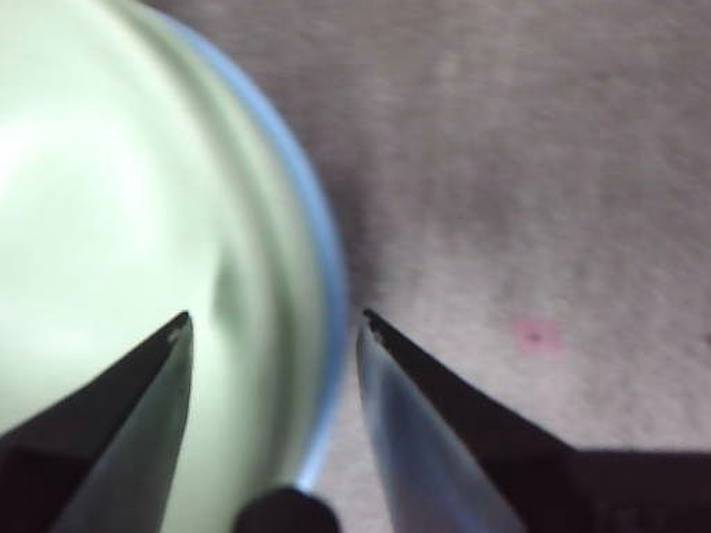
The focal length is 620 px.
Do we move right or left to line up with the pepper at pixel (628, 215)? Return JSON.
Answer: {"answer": null}
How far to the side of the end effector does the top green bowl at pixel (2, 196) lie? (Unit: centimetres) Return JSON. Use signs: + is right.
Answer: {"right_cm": -7.9}
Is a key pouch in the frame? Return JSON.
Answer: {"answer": false}
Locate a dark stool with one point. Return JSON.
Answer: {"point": null}
